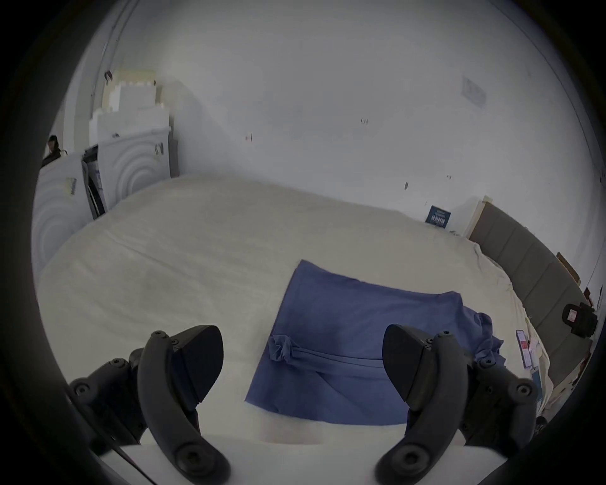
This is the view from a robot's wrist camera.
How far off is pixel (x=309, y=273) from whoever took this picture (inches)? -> 16.5
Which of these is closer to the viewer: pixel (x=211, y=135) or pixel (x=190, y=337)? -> pixel (x=190, y=337)
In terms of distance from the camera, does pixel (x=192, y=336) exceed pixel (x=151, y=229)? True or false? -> False
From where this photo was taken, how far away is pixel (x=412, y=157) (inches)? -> 32.6
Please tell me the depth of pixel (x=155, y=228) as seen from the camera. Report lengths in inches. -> 18.1
